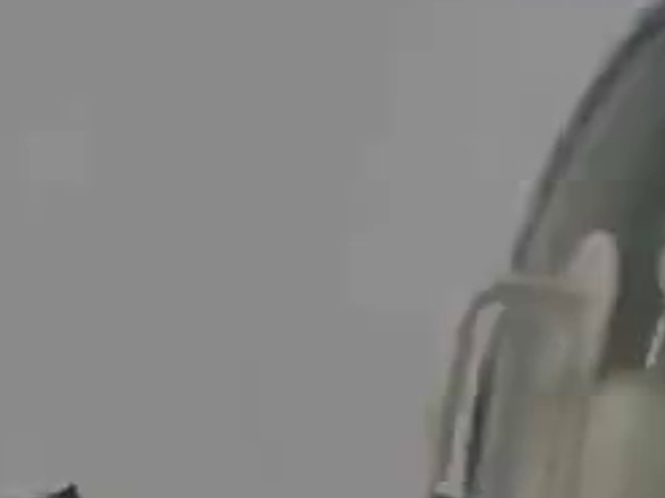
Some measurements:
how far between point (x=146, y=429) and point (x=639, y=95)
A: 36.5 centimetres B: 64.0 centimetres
A: 36.5 centimetres
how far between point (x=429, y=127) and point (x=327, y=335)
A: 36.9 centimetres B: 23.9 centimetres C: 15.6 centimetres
C: 15.6 centimetres
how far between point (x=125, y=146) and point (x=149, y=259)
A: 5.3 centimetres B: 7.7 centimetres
B: 7.7 centimetres
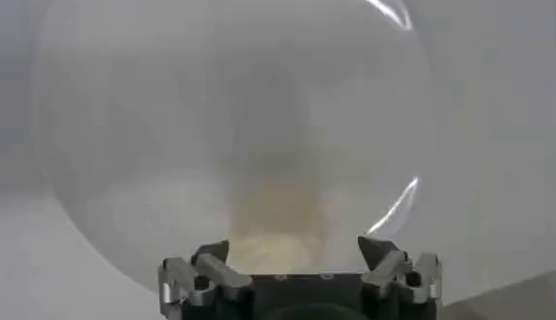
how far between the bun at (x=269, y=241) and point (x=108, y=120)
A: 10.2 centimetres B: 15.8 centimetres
B: 15.8 centimetres
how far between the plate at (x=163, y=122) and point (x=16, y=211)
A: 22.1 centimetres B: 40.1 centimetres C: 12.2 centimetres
C: 12.2 centimetres
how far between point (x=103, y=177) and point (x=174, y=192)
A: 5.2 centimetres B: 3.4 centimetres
A: 5.2 centimetres
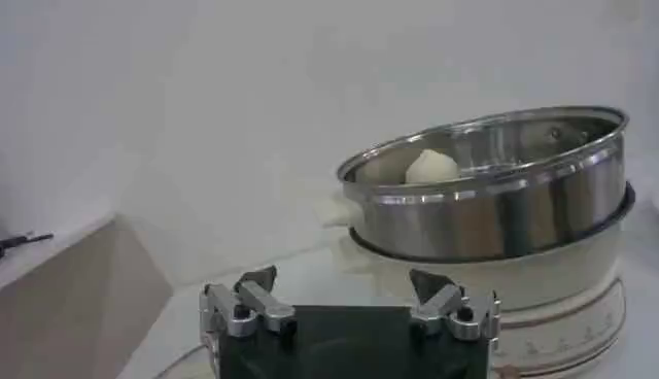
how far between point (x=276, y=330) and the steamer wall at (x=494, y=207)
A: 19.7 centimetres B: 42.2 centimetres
A: 19.7 centimetres
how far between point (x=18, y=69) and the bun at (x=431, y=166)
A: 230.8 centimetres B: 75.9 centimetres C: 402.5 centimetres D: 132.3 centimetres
B: 75.9 centimetres
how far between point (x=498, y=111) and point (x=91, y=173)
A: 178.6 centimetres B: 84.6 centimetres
B: 84.6 centimetres
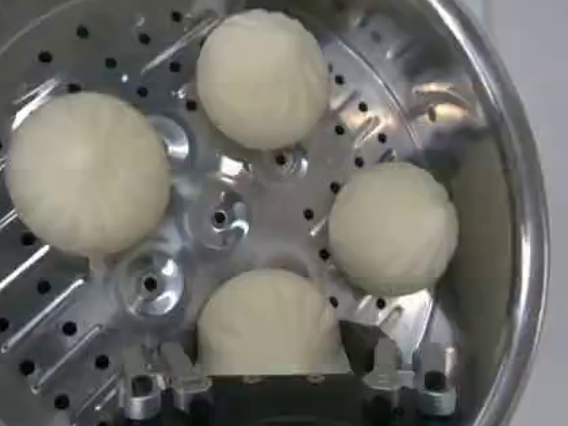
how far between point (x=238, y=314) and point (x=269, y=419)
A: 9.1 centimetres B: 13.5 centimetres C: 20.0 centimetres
A: 9.1 centimetres
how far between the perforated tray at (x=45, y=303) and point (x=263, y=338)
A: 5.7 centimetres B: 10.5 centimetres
B: 10.5 centimetres
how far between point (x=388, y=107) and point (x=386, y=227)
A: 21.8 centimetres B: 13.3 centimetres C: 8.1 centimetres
C: 8.1 centimetres
